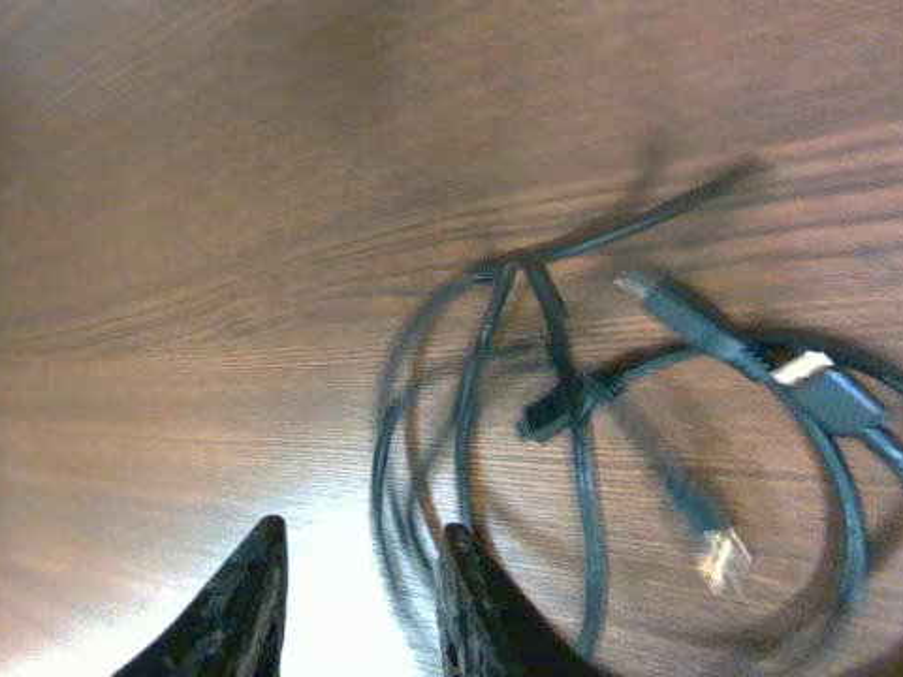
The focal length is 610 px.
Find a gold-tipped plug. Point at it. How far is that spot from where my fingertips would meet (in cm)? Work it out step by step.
Where the fingertips would meet: at (366, 559), depth ≈ 9.5 cm
Gold-tipped plug: at (725, 561), depth ≈ 20.6 cm
Ahead = object depth − fingertip depth = 20.6 − 9.5 = 11.1 cm
Right of the fingertips ≈ 12.2 cm
Down from the fingertips ≈ 4.2 cm
Total distance = √(ahead² + right² + down²) = √(11.1² + 12.2² + 4.2²) = 17.0 cm
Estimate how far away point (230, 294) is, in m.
0.352
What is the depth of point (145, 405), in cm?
41.4
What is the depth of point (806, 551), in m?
0.192
